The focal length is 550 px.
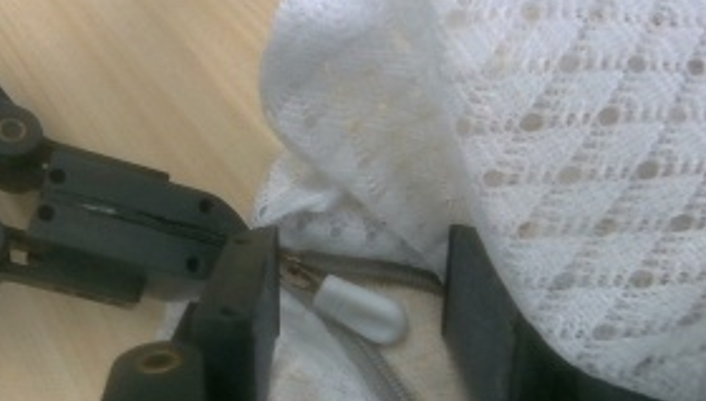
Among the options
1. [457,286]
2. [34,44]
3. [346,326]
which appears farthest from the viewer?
[34,44]

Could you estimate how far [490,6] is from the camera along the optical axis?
0.083 metres

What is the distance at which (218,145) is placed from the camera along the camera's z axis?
0.461 ft

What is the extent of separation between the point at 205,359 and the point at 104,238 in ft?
0.156

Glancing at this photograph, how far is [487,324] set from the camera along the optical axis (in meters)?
0.076

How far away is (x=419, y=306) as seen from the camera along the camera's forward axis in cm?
10.8

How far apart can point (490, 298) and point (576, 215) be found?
1.6cm

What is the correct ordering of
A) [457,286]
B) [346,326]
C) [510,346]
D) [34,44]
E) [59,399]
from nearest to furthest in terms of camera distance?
1. [510,346]
2. [457,286]
3. [346,326]
4. [59,399]
5. [34,44]

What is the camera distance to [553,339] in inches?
2.57

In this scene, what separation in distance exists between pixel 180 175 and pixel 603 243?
10.6cm

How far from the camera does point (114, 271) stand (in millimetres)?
106

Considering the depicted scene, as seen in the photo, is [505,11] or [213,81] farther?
[213,81]

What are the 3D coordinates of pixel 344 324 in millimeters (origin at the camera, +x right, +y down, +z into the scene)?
(-2, 24, 106)

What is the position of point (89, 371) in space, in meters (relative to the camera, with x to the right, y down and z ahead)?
(-0.067, 0.044, 0.133)

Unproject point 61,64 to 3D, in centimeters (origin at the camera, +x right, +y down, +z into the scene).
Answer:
(-8.8, -4.1, 16.1)

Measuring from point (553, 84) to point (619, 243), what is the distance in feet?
0.086

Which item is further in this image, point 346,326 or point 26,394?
point 26,394

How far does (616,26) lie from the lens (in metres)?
0.082

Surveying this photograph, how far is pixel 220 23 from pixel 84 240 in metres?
0.076

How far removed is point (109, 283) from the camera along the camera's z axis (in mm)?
107

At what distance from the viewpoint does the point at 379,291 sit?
0.106 metres

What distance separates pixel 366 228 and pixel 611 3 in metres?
0.051
